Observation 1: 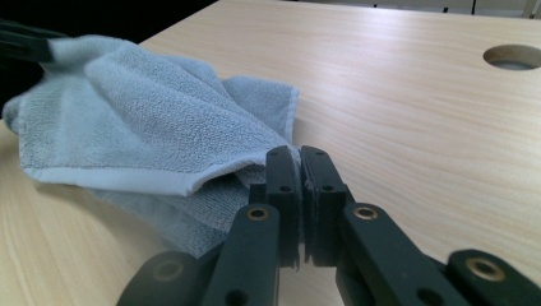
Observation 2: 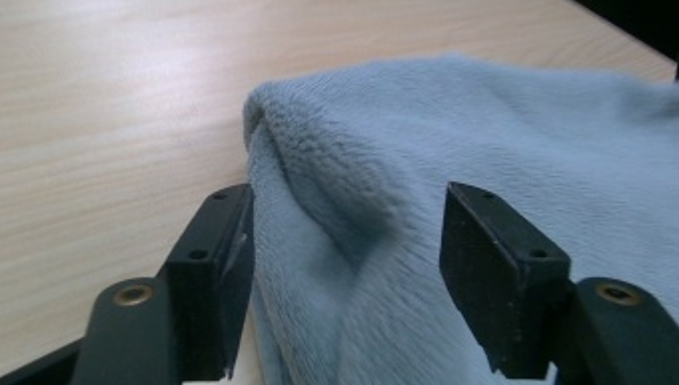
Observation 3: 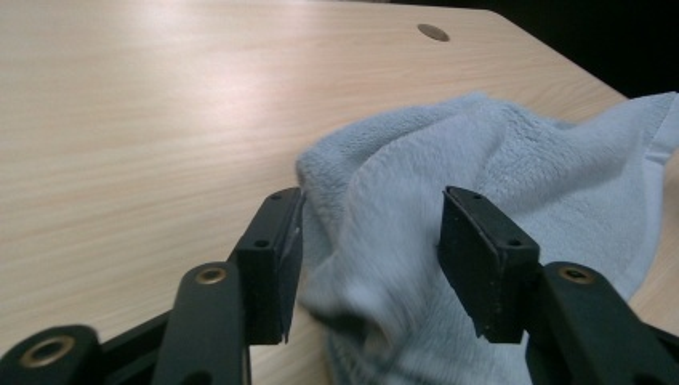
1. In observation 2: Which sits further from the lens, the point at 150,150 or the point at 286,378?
I think the point at 150,150.
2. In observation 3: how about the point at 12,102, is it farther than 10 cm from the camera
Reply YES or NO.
YES.
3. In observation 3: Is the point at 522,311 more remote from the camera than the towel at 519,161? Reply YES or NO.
NO.
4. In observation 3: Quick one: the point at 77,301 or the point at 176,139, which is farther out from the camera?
I think the point at 176,139.
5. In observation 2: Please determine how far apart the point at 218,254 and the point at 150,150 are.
They're about 17.4 cm apart.
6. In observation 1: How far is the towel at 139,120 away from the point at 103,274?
It's about 11.7 cm.
